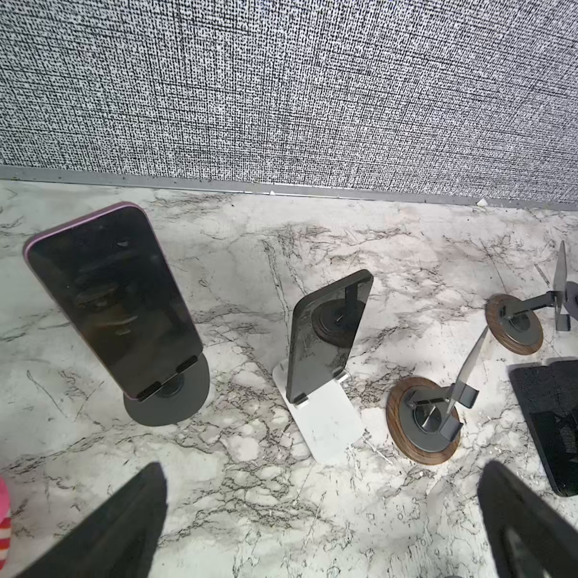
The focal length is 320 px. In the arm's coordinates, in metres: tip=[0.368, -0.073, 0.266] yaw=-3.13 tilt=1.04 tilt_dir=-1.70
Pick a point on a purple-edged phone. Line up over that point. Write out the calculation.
Purple-edged phone: pixel (97, 261)
Where the gripper would land: (254, 504)
Error right in the image ≈ -0.126 m
Error up in the image ≈ 0.123 m
Image right, in the arm's axes = (cos(yaw), sin(yaw)) = (cos(-3.13), sin(-3.13)) = (-1.000, -0.012)
Image up, in the arm's axes = (-sin(yaw), cos(yaw)) = (0.012, -1.000)
Move = error right · image right + error up · image up = -0.126 · (-1.000, -0.012) + 0.123 · (0.012, -1.000) = (0.127, -0.121) m
New position = tip + move = (0.368, -0.073) + (0.127, -0.121) = (0.495, -0.194) m
Length of the move = √(0.127² + (-0.121)²) = 0.175 m
Already lined up (within 0.02 m)? 0.175 ≥ 0.02, so no
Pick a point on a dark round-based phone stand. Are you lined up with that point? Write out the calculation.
Dark round-based phone stand: pixel (177, 400)
Where the gripper would land: (254, 504)
Error right in the image ≈ -0.087 m
Error up in the image ≈ 0.086 m
Image right, in the arm's axes = (cos(yaw), sin(yaw)) = (cos(-3.13), sin(-3.13)) = (-1.000, -0.012)
Image up, in the arm's axes = (-sin(yaw), cos(yaw)) = (0.012, -1.000)
Move = error right · image right + error up · image up = -0.087 · (-1.000, -0.012) + 0.086 · (0.012, -1.000) = (0.088, -0.085) m
New position = tip + move = (0.368, -0.073) + (0.088, -0.085) = (0.456, -0.158) m
Length of the move = √(0.088² + (-0.085)²) = 0.122 m
Lined up (within 0.02 m)? 0.122 ≥ 0.02, so no
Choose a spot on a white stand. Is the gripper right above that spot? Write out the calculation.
White stand: pixel (328, 422)
Where the gripper would land: (254, 504)
Error right in the image ≈ 0.074 m
Error up in the image ≈ 0.072 m
Image right, in the arm's axes = (cos(yaw), sin(yaw)) = (cos(-3.13), sin(-3.13)) = (-1.000, -0.012)
Image up, in the arm's axes = (-sin(yaw), cos(yaw)) = (0.012, -1.000)
Move = error right · image right + error up · image up = 0.074 · (-1.000, -0.012) + 0.072 · (0.012, -1.000) = (-0.073, -0.073) m
New position = tip + move = (0.368, -0.073) + (-0.073, -0.073) = (0.295, -0.146) m
Length of the move = √((-0.073)² + (-0.073)²) = 0.103 m
Lined up (within 0.02 m)? 0.103 ≥ 0.02, so no
